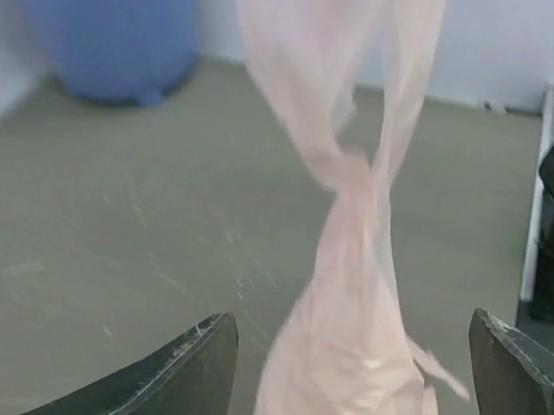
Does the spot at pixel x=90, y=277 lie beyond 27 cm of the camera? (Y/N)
Y
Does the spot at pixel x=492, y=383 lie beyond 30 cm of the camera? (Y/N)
N
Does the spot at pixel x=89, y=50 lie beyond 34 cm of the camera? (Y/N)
Y
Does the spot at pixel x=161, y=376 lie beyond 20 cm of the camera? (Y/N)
N
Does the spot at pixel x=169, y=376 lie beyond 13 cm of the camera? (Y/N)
N
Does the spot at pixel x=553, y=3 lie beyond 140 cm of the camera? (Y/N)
N
